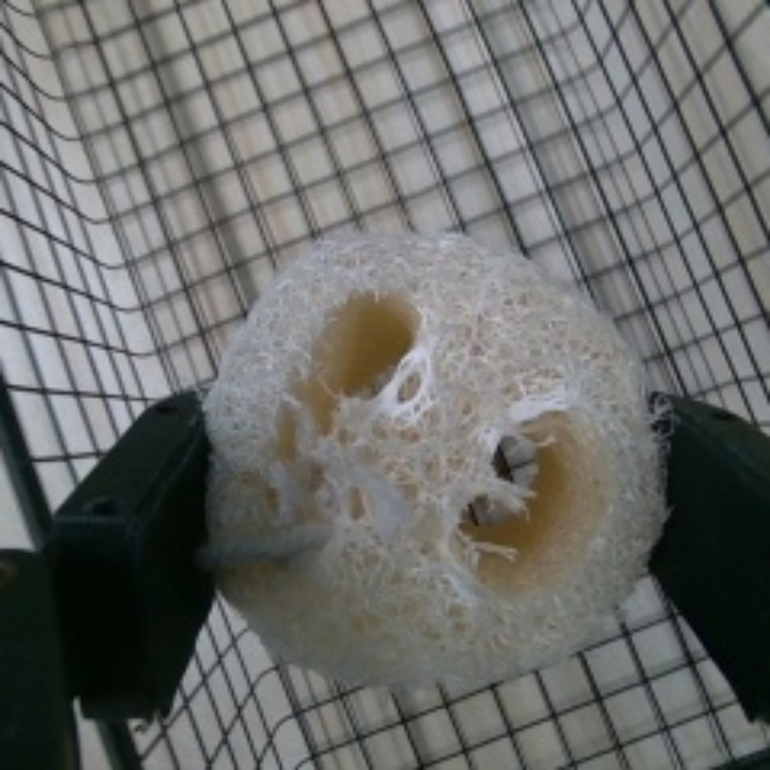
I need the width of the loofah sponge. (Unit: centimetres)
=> Somewhere near 5.0 cm.
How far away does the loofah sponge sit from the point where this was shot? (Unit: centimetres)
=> It's about 7.2 cm away.
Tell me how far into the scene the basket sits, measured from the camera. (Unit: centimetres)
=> Approximately 19.9 cm.
